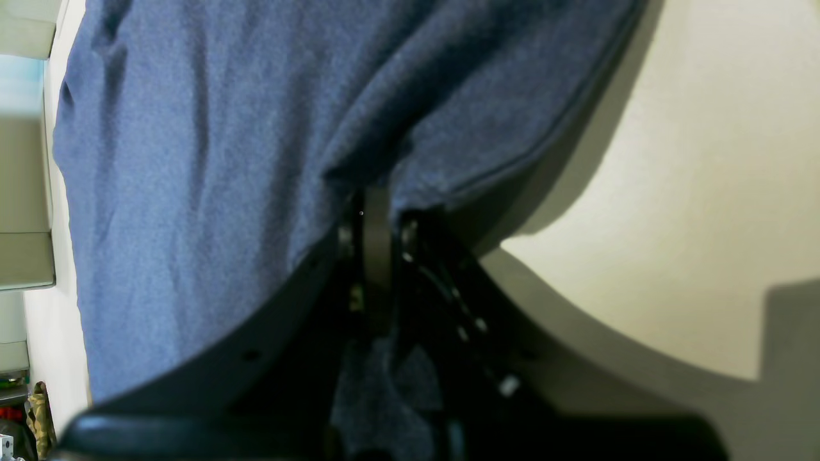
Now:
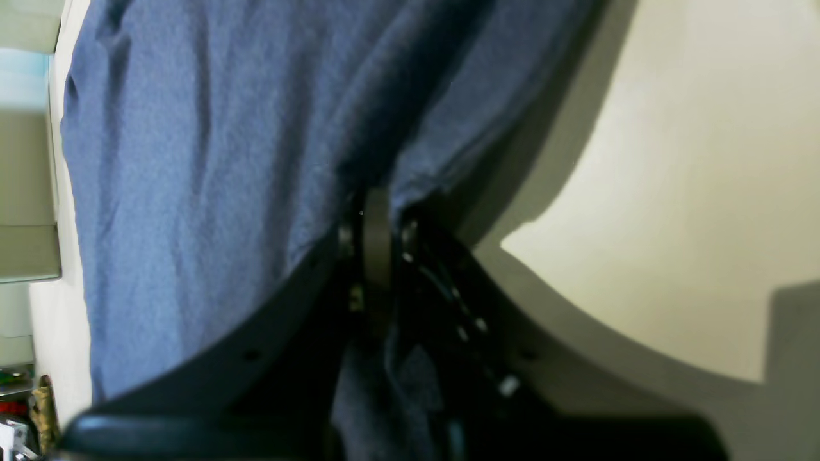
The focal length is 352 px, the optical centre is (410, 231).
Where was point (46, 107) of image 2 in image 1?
[41, 113]
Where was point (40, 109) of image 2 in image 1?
[35, 114]
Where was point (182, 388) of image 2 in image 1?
on the gripper
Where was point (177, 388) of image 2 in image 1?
on the gripper
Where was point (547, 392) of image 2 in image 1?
on the gripper
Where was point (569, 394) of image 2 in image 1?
on the gripper
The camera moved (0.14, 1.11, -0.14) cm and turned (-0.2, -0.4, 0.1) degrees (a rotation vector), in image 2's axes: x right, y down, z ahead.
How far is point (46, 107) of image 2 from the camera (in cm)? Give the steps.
In image 1: (41, 113)
Lens distortion: too large to triangulate
Depth by eye ≈ 46.2 cm
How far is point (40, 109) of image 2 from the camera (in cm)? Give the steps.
In image 1: (35, 114)
Lens distortion: too large to triangulate
Depth by eye ≈ 46.0 cm
